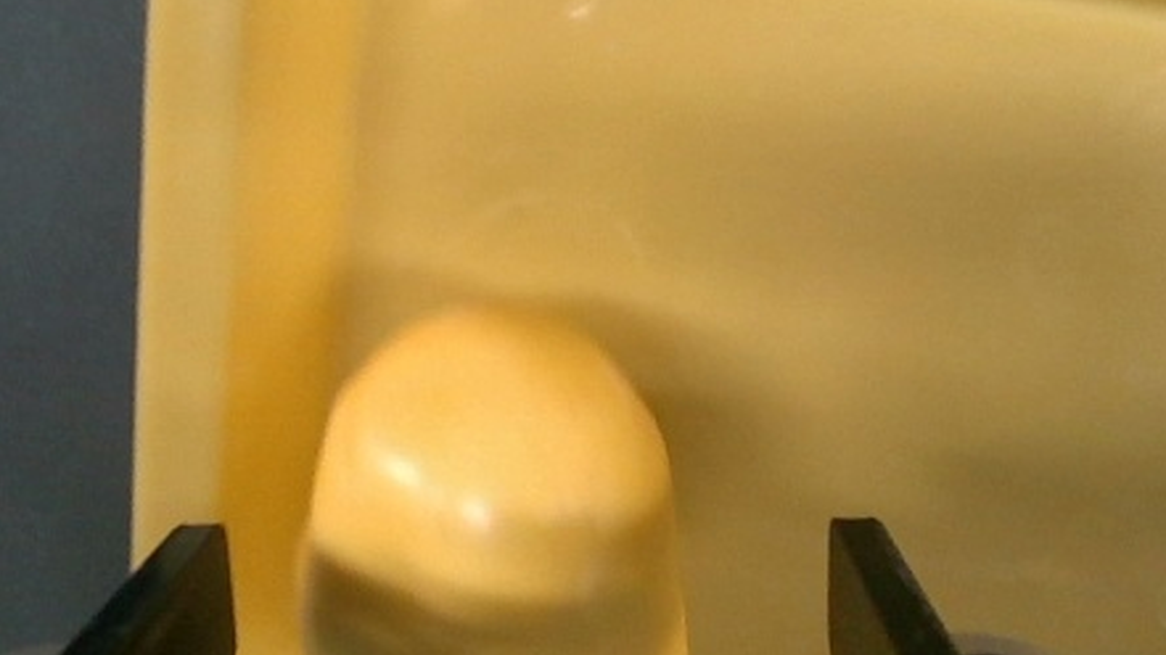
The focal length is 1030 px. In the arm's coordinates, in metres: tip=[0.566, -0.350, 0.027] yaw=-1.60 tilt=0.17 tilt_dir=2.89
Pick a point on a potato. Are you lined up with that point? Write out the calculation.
Potato: at (493, 548)
Going straight down, the gripper lands at: (533, 588)
Offset right in the image: about -0.004 m
Offset up in the image: about 0.021 m
Image right, in the arm's axes = (cos(yaw), sin(yaw)) = (cos(-1.60), sin(-1.60)) = (-0.029, -1.000)
Image up, in the arm's axes = (-sin(yaw), cos(yaw)) = (1.000, -0.029)
Move = offset right * image right + offset up * image up = -0.004 * (-0.029, -1.000) + 0.021 * (1.000, -0.029) = (0.021, 0.003) m
Target = tip + move = (0.566, -0.350) + (0.021, 0.003) = (0.587, -0.347) m
Distance to move = sqrt(0.021^2 + 0.003^2) = 0.021 m
Lined up (within 0.02 m)? 0.021 >= 0.02, so no
